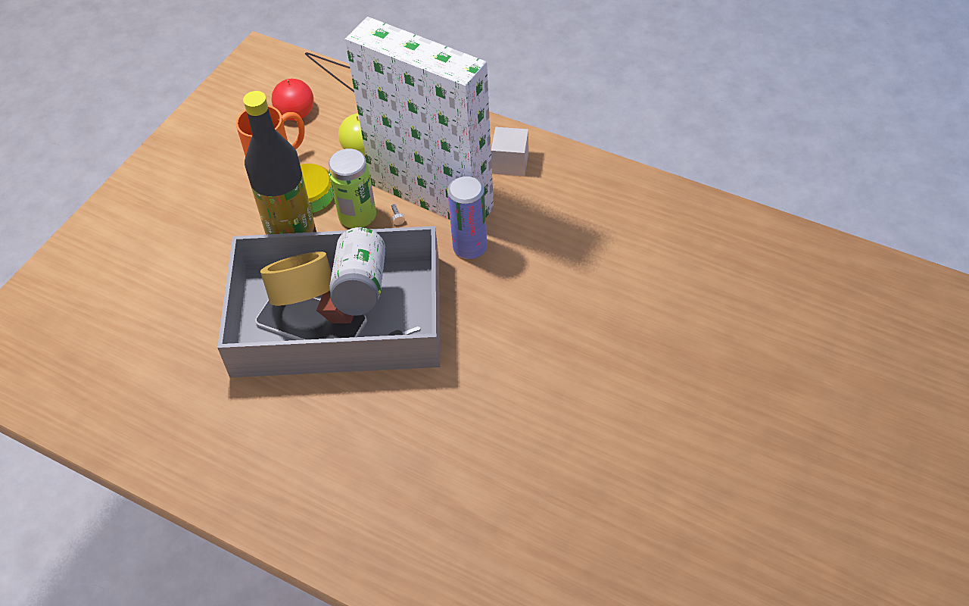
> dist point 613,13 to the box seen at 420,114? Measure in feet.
6
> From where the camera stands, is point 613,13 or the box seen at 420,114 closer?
box seen at 420,114
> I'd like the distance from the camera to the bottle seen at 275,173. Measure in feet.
5
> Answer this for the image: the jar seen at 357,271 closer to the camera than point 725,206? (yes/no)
Yes
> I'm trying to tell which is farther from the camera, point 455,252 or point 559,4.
point 559,4
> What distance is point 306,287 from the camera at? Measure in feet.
5
